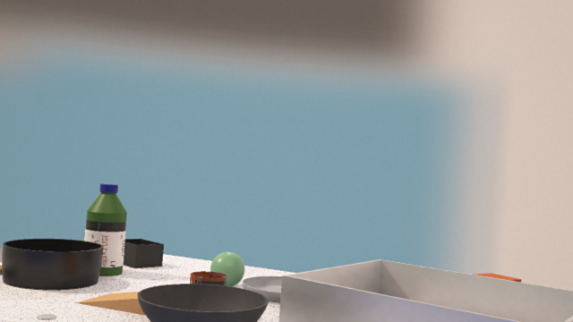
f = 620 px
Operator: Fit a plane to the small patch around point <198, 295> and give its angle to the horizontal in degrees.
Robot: 61
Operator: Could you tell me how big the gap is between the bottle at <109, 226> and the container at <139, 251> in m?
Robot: 0.041
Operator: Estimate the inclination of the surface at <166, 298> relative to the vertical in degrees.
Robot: 30
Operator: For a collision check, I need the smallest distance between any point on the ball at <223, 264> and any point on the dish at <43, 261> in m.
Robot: 0.170
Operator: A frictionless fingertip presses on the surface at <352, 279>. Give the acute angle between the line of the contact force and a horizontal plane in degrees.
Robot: 0
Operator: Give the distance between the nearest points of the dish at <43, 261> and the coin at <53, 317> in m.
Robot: 0.146
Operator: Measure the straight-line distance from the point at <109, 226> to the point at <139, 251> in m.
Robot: 0.114
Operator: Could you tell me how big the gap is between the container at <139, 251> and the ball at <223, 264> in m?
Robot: 0.170
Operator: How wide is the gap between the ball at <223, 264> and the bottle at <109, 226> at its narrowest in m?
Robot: 0.157
